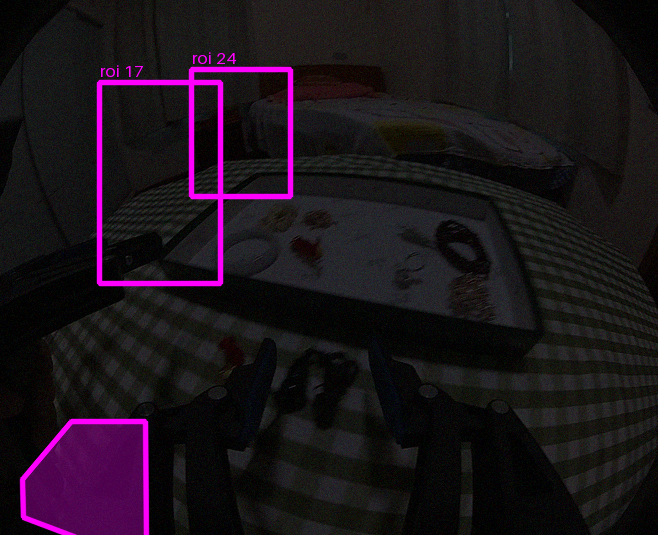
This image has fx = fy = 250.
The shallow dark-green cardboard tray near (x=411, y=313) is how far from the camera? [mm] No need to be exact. 139
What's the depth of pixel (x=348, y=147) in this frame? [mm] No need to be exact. 590
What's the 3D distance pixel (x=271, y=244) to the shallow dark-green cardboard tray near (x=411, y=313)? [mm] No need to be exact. 159
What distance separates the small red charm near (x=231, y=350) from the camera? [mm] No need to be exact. 156
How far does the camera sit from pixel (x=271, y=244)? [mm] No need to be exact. 248
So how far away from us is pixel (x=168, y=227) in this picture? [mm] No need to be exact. 318
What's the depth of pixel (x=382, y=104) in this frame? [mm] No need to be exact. 1043
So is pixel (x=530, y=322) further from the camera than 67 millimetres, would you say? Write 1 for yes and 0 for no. 1
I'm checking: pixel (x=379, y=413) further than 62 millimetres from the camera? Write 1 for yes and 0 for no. 1
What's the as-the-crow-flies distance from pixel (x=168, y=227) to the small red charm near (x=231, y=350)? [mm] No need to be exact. 263
